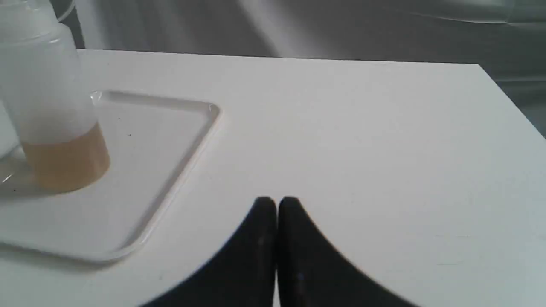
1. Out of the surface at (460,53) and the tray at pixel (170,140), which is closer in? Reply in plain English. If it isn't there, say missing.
In the depth comparison of the surface at (460,53) and the tray at pixel (170,140), the closer one is the tray at pixel (170,140).
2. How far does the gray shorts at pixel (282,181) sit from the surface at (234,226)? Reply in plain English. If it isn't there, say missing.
missing
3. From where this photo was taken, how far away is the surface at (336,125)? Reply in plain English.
The surface at (336,125) has a depth from the camera of 50.5 cm.
